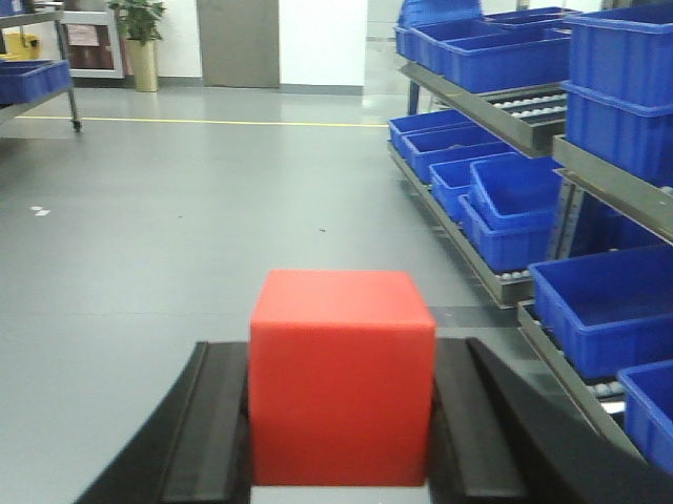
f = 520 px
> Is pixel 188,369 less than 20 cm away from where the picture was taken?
yes
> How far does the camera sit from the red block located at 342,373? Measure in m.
0.110 m
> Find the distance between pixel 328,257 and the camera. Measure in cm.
232.6 cm
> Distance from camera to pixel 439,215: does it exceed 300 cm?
no
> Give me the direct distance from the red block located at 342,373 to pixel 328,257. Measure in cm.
221.7 cm
